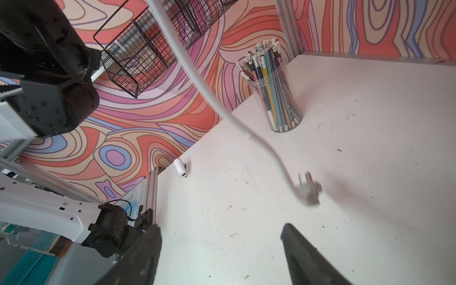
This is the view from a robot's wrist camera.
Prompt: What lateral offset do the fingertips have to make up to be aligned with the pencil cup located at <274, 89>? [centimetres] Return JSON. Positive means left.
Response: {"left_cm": -11.2}

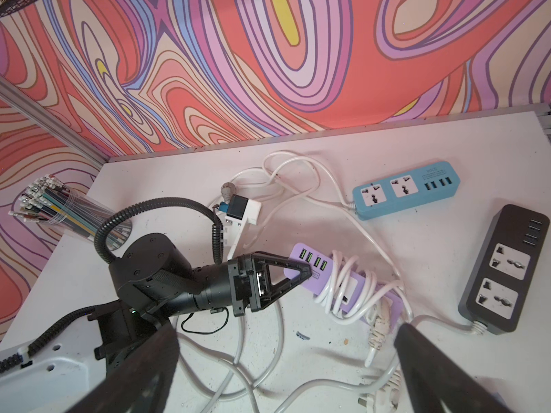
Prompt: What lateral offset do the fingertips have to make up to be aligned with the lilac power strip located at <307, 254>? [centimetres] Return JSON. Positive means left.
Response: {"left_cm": -2.9}

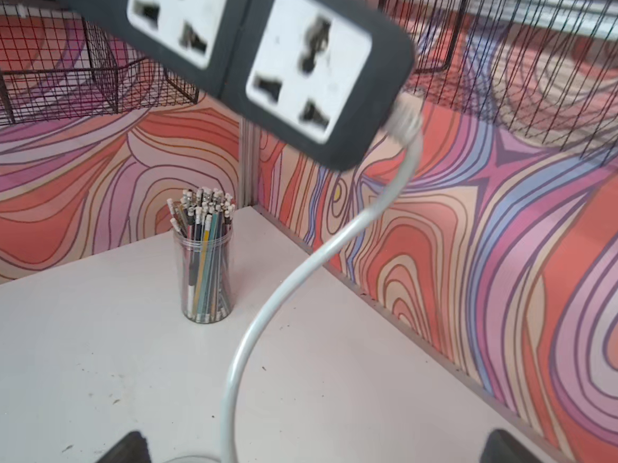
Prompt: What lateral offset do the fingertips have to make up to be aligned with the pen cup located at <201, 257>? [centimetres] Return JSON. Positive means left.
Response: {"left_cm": 16.0}

